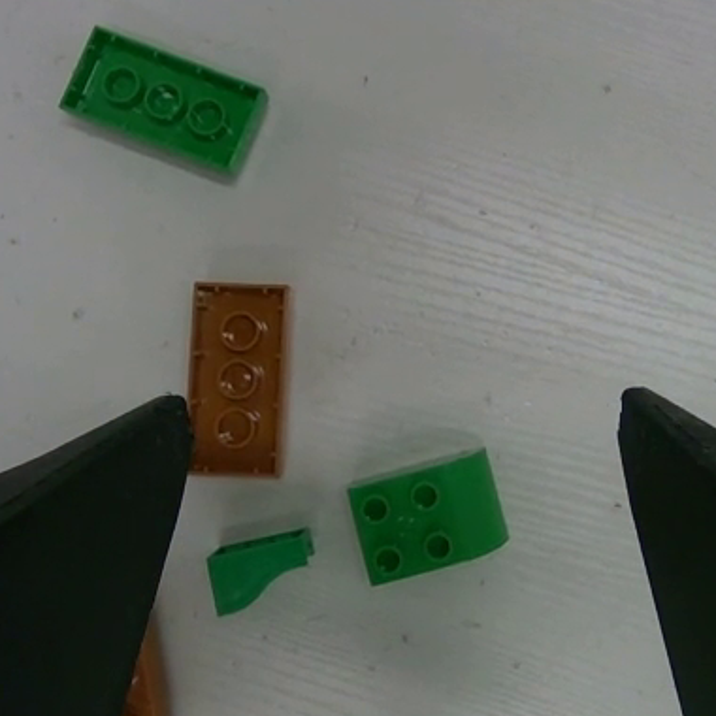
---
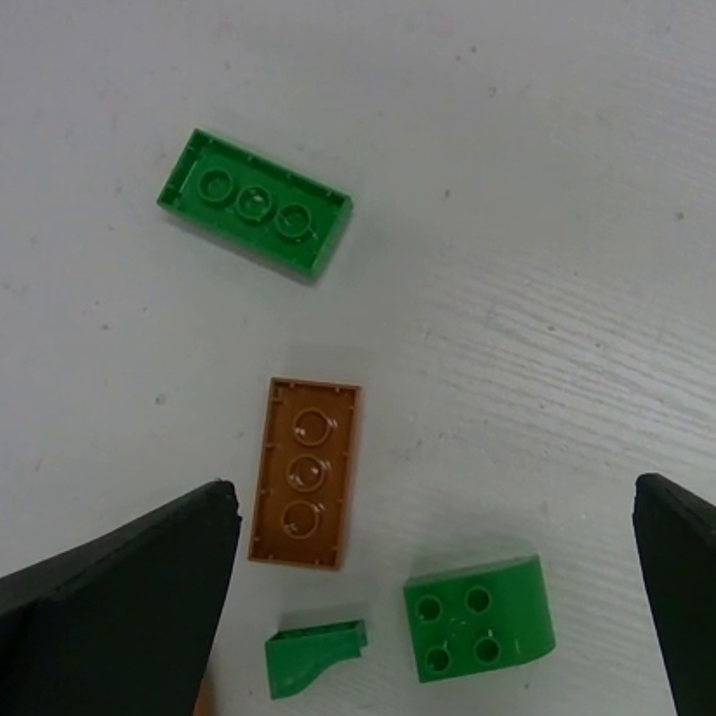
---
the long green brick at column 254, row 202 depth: 251 mm
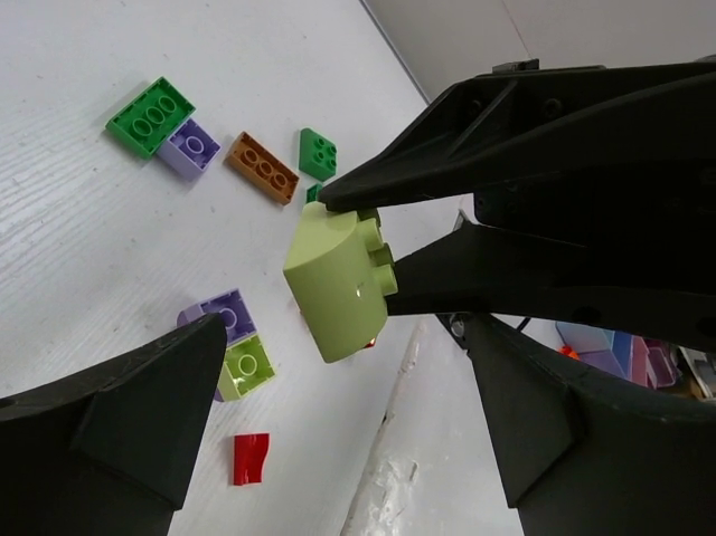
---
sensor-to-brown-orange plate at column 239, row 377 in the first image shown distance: 248 mm
